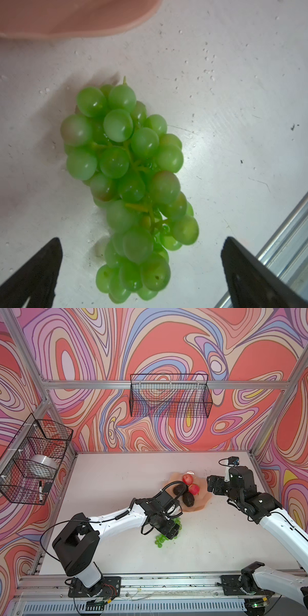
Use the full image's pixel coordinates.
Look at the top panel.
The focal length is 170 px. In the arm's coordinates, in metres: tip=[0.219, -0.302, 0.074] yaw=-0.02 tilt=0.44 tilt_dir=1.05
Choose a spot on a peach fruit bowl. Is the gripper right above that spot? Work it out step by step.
Peach fruit bowl: at (26, 18)
Spot straight below the gripper: (136, 242)
Offset right in the picture ≈ -0.055 m
Offset up in the picture ≈ 0.115 m
Picture right, in the arm's axes = (cos(yaw), sin(yaw)) = (cos(-0.02), sin(-0.02)) = (1.000, -0.020)
Picture up, in the arm's axes = (-sin(yaw), cos(yaw)) = (0.020, 1.000)
Move = offset right * picture right + offset up * picture up = -0.055 * (1.000, -0.020) + 0.115 * (0.020, 1.000) = (-0.053, 0.116) m
New position = tip + move = (0.219, -0.302) + (-0.053, 0.116) = (0.166, -0.186) m
Length of the move = sqrt((-0.053)^2 + 0.116^2) = 0.128 m
Lined up (within 0.02 m)? 0.128 >= 0.02, so no
